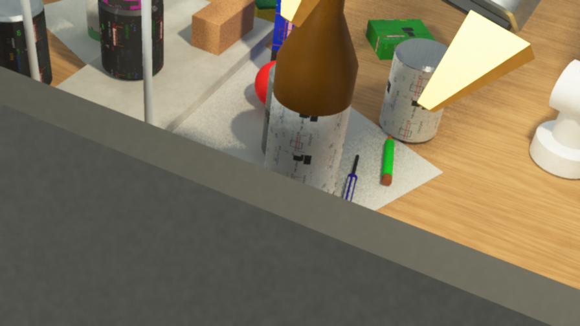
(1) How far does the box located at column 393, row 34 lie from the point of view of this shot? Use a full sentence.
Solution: Looking through the camera, the box located at column 393, row 34 is about 104.7 cm away.
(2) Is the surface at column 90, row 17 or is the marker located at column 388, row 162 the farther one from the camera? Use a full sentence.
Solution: Of the pair the surface at column 90, row 17 and the marker located at column 388, row 162, the one farther out is the surface at column 90, row 17.
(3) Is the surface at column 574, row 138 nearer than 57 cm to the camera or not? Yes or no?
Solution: no
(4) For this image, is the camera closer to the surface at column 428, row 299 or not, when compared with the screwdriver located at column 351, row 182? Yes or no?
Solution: yes
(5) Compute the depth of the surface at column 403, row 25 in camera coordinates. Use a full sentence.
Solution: In camera coordinates, the surface at column 403, row 25 has a depth of 107.1 cm.
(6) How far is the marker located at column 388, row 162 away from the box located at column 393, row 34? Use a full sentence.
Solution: The 3D distance between the marker located at column 388, row 162 and the box located at column 393, row 34 comes to 28.1 cm.
